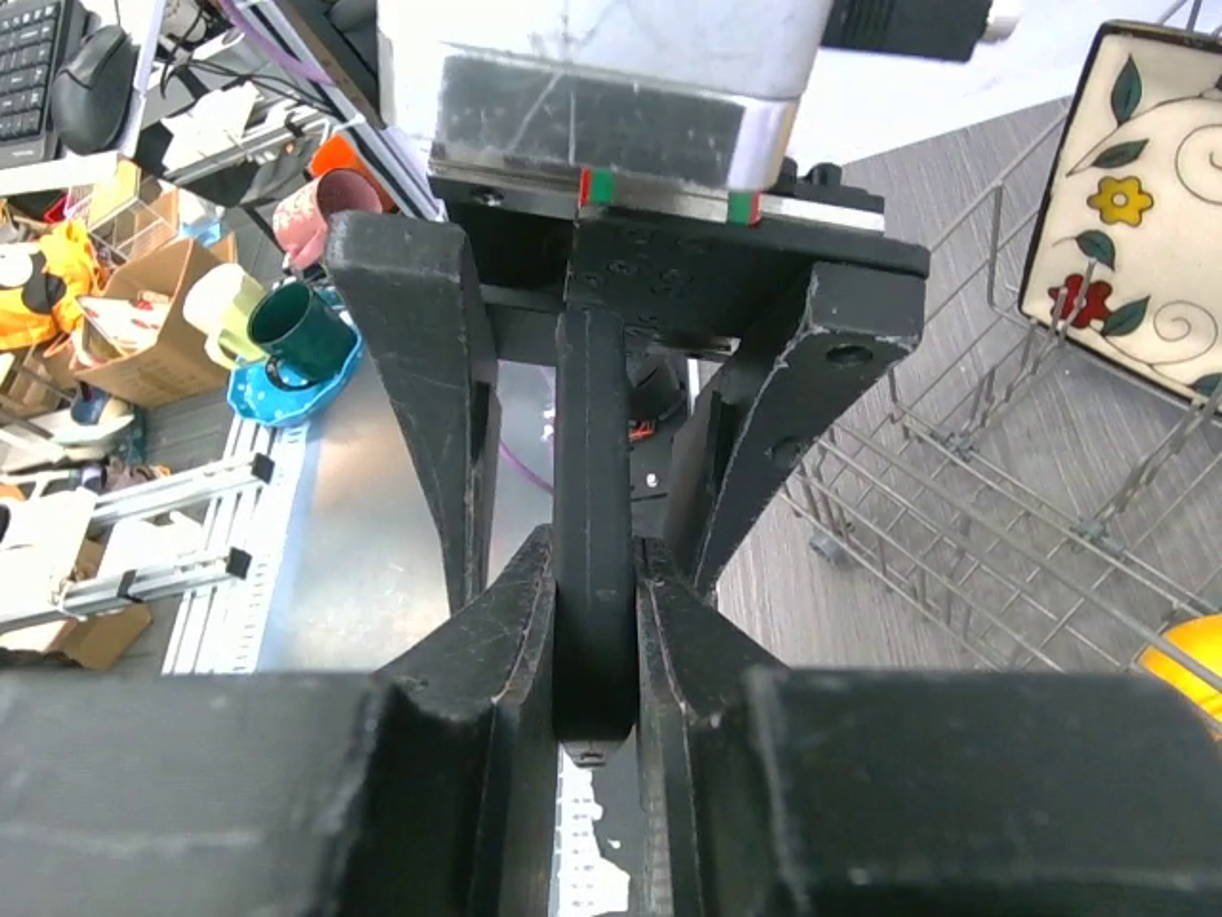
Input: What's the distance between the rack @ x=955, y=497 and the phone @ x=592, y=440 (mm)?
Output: 491 mm.
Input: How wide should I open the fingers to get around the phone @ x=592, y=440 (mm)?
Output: 12 mm.
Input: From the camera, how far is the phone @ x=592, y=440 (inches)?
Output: 5 in.
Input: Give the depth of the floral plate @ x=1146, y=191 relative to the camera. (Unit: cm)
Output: 42 cm.
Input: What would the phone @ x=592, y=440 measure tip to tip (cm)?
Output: 7 cm.
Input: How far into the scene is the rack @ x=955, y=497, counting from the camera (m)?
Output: 0.54 m.
